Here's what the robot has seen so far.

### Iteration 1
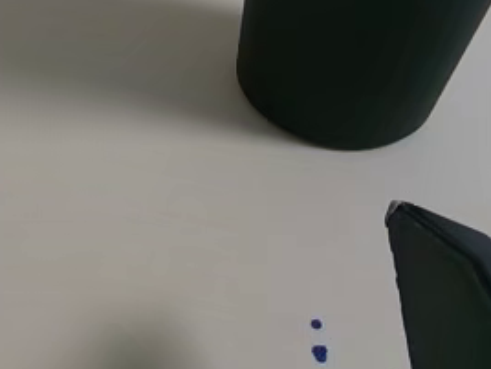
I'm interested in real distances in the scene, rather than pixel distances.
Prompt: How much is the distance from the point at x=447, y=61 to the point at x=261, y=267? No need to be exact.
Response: ~0.08 m


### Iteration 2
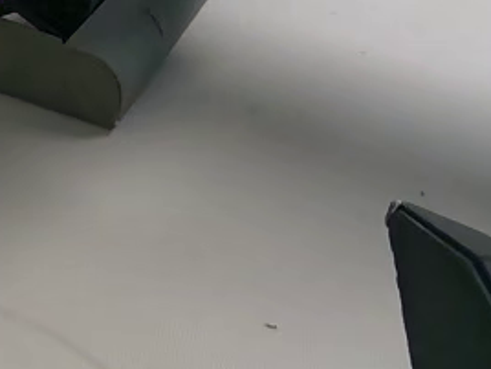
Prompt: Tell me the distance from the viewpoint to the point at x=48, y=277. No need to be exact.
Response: Its depth is about 0.19 m.

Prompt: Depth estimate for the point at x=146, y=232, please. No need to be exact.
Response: The depth is 0.20 m.

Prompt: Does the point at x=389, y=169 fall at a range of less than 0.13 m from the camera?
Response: no

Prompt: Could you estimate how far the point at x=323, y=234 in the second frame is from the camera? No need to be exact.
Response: The depth is 0.22 m.

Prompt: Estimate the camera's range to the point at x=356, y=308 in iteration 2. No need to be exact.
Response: It's 0.20 m away.

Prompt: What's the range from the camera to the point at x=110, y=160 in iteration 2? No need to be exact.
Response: It's about 0.22 m away.

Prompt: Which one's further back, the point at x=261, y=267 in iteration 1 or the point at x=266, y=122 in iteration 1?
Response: The point at x=266, y=122 in iteration 1 is farther.

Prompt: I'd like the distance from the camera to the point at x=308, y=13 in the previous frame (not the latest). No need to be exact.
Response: Looks like 0.18 m.

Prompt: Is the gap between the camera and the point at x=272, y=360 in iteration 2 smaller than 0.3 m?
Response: yes

